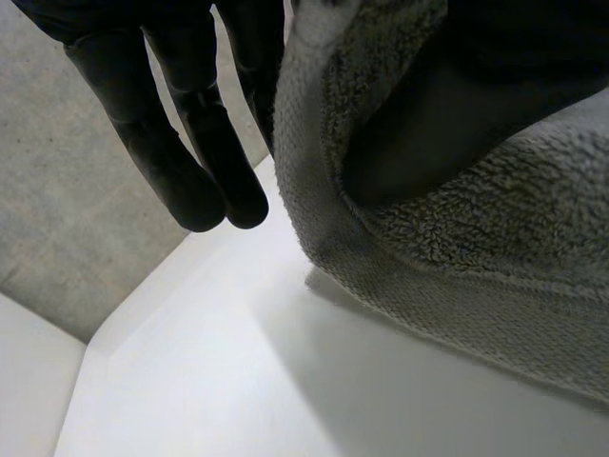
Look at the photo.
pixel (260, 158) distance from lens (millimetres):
595
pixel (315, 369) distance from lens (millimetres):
183
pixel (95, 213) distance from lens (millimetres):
528
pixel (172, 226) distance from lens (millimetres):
571
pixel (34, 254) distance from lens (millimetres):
512
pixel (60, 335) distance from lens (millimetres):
518
